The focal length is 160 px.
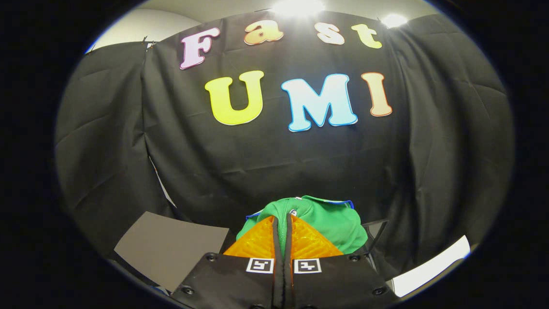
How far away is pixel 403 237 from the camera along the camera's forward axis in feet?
1.979

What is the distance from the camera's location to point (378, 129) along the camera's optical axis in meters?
0.763

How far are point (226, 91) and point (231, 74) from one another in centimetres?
11.8

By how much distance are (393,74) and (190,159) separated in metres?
1.423

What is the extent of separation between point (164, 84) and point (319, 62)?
923mm

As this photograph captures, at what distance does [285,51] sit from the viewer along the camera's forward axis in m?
0.686

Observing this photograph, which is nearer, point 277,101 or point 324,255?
point 324,255

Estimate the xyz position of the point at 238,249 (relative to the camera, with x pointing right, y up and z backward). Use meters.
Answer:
(-0.024, -0.068, -0.081)

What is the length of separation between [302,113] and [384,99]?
0.525m

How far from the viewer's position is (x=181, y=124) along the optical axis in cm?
79.4

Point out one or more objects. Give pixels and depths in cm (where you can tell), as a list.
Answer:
- grey flat panel (166, 248)
- white strip (432, 262)
- black cloth wall (283, 165): 84.6 cm
- green garment (331, 221)

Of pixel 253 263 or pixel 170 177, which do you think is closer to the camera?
pixel 253 263

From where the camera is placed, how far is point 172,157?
2.689 ft

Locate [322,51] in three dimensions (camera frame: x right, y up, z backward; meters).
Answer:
(0.247, 0.651, -0.663)

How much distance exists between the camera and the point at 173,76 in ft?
2.295

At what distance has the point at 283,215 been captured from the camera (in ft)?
0.439

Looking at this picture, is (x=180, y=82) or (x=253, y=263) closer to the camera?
(x=253, y=263)

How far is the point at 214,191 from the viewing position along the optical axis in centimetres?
92.0
